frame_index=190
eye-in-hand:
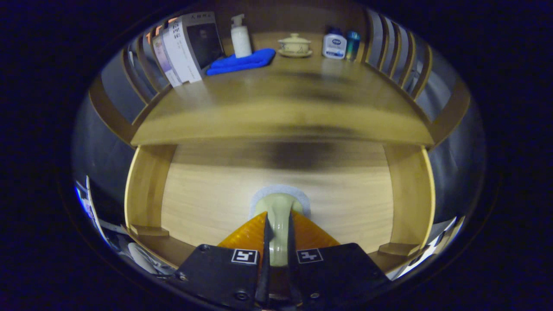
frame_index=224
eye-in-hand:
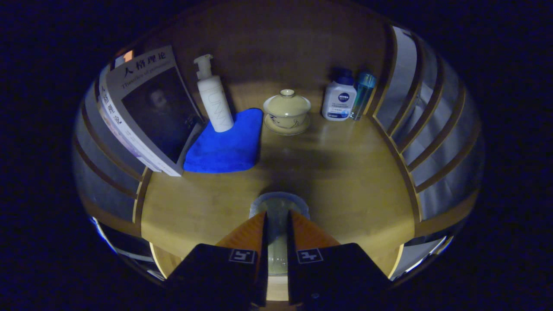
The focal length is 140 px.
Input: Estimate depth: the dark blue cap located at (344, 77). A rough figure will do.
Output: about 185 mm
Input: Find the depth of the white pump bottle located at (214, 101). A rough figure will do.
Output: about 207 mm
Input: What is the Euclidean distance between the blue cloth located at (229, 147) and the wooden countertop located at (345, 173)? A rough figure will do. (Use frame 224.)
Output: about 196 mm
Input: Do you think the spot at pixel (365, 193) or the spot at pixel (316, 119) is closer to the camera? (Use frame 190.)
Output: the spot at pixel (316, 119)
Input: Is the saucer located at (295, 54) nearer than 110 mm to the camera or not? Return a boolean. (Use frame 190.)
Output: false
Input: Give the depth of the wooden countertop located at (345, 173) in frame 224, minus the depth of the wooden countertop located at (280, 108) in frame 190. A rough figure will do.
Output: 54 mm
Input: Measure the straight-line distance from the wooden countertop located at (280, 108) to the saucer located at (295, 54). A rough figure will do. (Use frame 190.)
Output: about 235 mm
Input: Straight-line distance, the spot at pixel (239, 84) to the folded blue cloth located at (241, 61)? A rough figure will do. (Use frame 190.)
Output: about 97 mm
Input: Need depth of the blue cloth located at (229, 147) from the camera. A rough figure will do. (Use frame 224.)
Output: about 221 mm
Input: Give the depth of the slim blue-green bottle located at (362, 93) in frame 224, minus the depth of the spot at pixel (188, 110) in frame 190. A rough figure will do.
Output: 56 mm
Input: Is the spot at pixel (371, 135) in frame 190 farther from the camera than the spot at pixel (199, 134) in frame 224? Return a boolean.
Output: false
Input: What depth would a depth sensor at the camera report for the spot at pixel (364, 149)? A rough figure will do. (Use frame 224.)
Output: about 231 mm
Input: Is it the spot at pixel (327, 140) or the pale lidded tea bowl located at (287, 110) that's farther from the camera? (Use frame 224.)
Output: the spot at pixel (327, 140)
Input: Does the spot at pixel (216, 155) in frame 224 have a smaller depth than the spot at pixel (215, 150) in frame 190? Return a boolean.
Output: true
